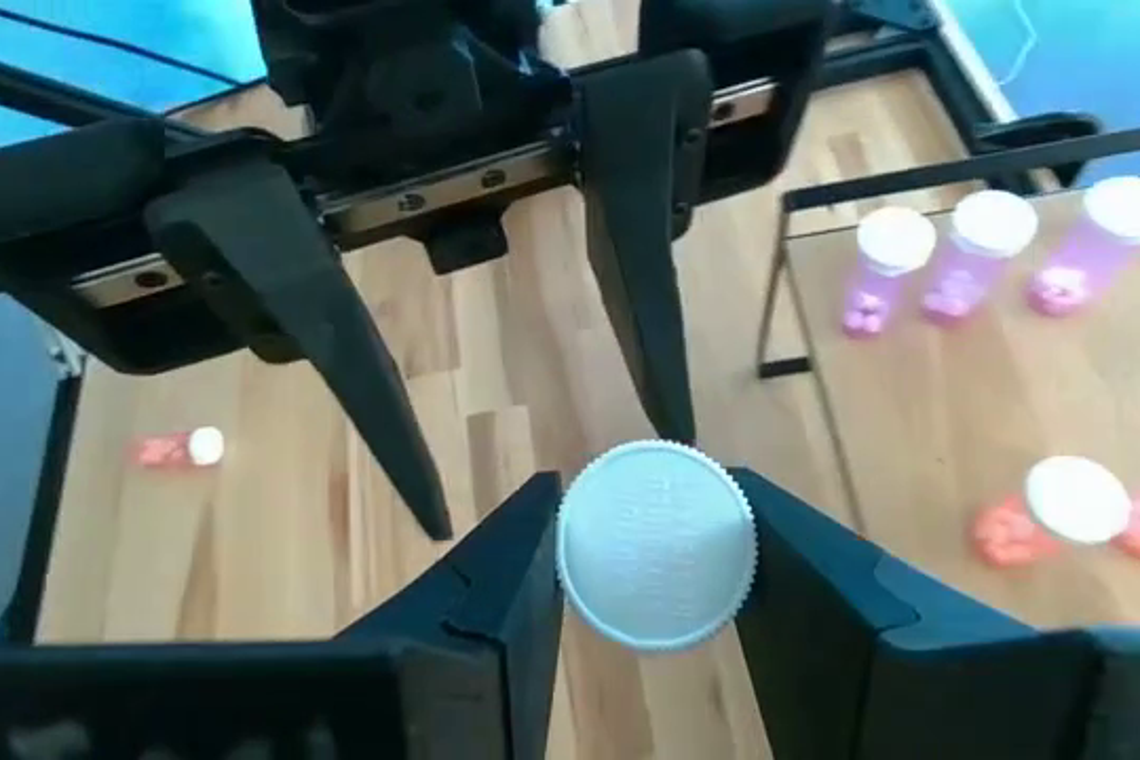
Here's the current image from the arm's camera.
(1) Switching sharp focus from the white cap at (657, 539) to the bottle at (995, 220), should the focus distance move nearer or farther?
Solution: farther
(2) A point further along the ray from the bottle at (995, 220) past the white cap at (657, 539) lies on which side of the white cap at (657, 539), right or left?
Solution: left
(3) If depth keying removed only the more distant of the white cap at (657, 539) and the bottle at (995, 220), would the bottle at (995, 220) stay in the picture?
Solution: no
